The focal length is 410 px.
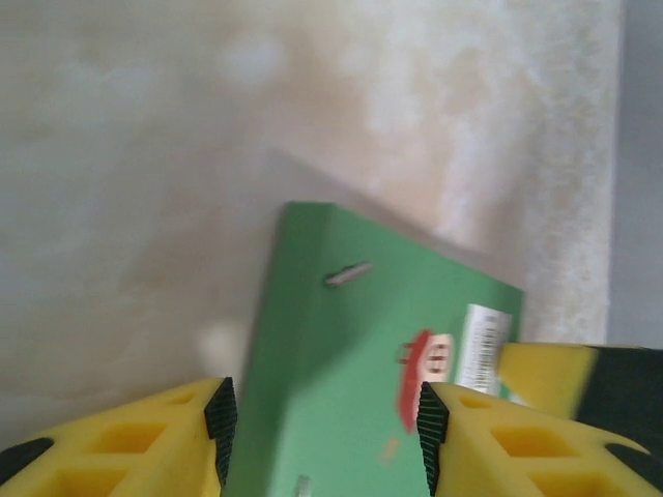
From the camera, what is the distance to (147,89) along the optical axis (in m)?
0.08

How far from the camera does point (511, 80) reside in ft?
0.64

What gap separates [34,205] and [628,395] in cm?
18.2

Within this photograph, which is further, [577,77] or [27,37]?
[577,77]

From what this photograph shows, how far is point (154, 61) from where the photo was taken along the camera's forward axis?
0.274ft

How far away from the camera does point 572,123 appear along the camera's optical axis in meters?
0.26

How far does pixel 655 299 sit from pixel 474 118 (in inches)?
14.72

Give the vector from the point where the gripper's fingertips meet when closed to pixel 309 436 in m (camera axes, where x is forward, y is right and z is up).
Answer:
(0.005, -0.005, -0.011)

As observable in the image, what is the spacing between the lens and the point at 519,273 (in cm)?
22.5

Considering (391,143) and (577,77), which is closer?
(391,143)

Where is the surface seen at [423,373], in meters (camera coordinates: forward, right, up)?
(0.132, 0.032, -0.039)

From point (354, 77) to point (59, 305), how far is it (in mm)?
98

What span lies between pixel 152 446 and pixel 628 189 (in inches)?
19.03

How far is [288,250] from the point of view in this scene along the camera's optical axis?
0.11 meters

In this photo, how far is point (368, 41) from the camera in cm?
12.6

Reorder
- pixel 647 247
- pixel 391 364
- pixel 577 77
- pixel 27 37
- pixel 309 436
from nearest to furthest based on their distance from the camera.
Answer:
pixel 27 37 < pixel 309 436 < pixel 391 364 < pixel 577 77 < pixel 647 247

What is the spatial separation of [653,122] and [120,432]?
0.49m

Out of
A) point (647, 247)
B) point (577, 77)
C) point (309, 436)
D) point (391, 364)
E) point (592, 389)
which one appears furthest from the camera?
point (647, 247)

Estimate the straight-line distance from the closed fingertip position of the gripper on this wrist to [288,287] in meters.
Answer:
0.03

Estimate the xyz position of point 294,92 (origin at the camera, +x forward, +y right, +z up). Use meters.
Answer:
(0.109, -0.008, 0.043)

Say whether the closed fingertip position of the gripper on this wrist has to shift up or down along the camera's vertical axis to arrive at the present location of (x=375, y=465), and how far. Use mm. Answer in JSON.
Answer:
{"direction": "down", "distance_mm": 28}

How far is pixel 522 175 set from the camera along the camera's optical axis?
0.708ft

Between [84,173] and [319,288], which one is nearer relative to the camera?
[84,173]

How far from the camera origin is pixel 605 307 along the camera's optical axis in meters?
0.37

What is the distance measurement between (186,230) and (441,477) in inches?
2.93

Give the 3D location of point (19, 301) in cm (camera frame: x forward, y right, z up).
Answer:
(7.2, -5.4, -0.9)

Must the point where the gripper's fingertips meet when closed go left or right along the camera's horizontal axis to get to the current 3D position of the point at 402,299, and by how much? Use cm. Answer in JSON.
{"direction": "right", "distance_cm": 2.2}
